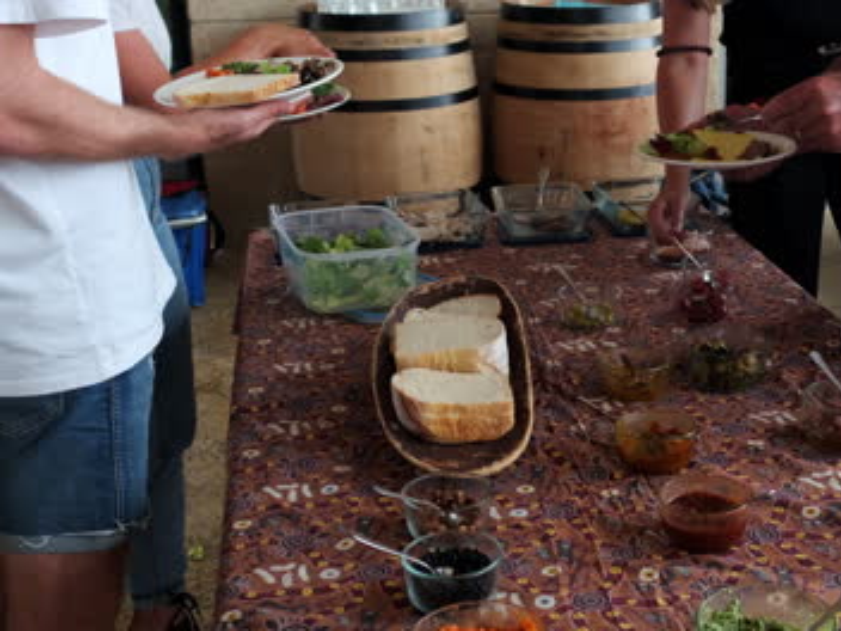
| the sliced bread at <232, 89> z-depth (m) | 2.4 |
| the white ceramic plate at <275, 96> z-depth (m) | 2.4 |
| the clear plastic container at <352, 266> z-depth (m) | 2.5 |
